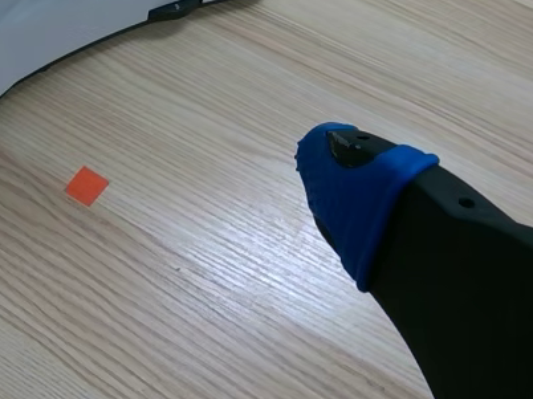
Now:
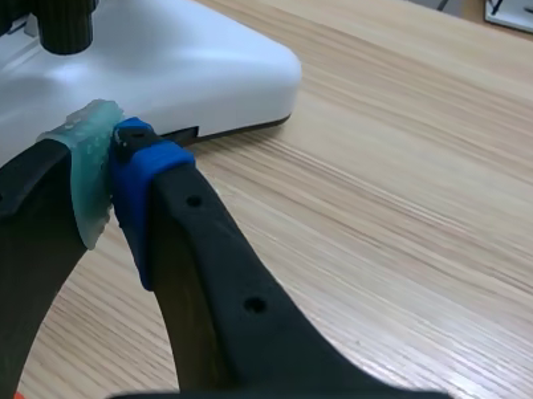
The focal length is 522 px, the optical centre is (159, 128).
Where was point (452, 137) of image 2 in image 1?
[390, 3]
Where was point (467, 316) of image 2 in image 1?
[385, 123]
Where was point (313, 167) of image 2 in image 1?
[287, 26]
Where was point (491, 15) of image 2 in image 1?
out of view
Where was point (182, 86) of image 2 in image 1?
out of view
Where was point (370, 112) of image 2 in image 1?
out of view
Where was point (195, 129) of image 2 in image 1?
out of view
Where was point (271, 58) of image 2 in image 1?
out of view
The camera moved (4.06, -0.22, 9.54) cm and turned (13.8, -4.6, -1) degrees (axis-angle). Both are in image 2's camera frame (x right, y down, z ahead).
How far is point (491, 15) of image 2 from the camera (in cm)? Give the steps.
Match in image 1: out of view, so can't triangulate
Depth by eye ~ 89.4 cm
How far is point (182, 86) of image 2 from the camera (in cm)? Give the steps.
Match in image 1: out of view, so can't triangulate
Depth by eye ~ 26.0 cm
